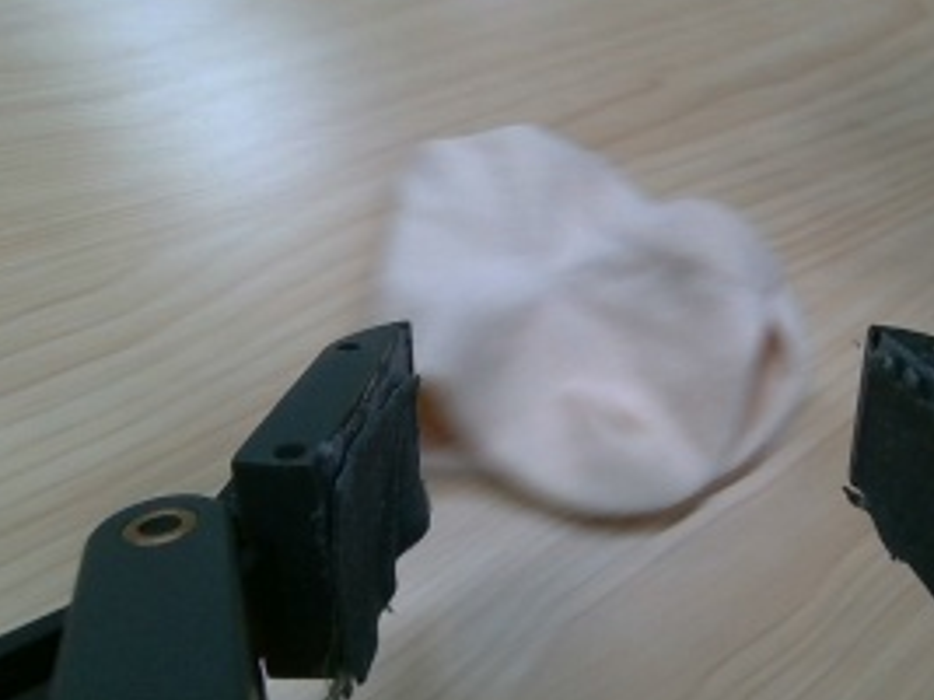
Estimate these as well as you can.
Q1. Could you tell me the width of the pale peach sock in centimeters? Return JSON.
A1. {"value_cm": 9.7}

